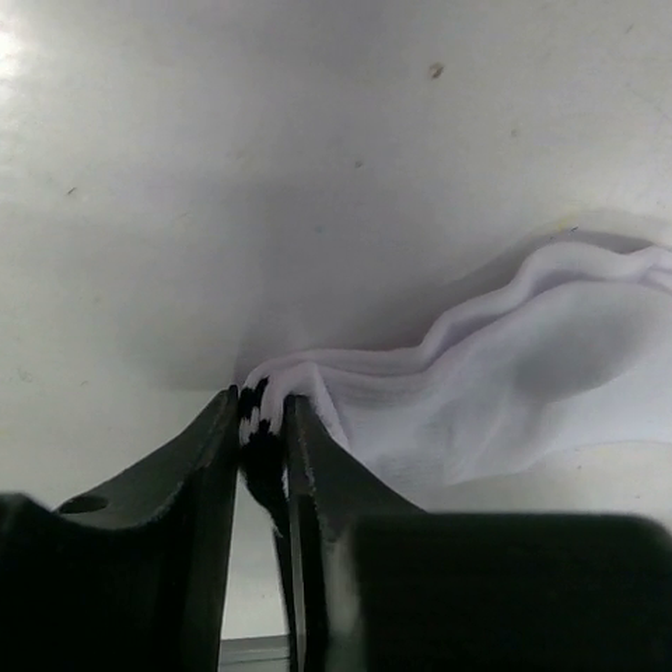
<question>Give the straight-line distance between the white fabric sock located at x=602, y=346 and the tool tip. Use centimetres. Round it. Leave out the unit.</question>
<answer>10</answer>
